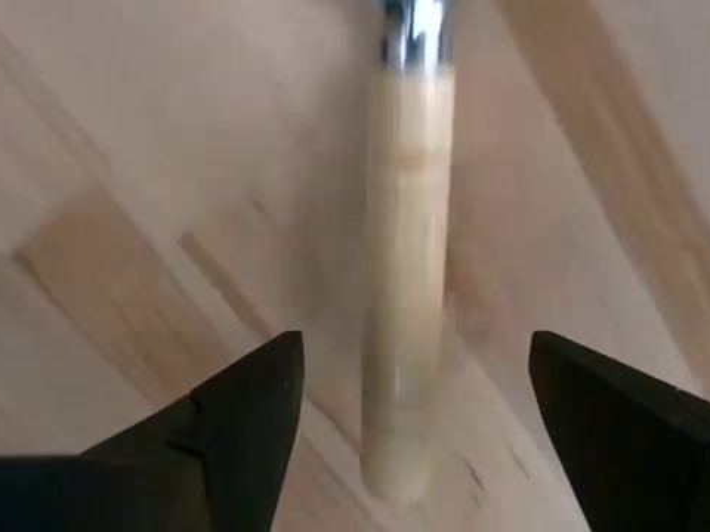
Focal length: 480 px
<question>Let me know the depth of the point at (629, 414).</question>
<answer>Looks like 2.7 inches.</answer>
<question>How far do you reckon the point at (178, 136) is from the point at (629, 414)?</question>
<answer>They're about 4.2 inches apart.</answer>
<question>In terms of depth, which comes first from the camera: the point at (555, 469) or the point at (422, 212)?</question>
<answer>It's the point at (422, 212).</answer>
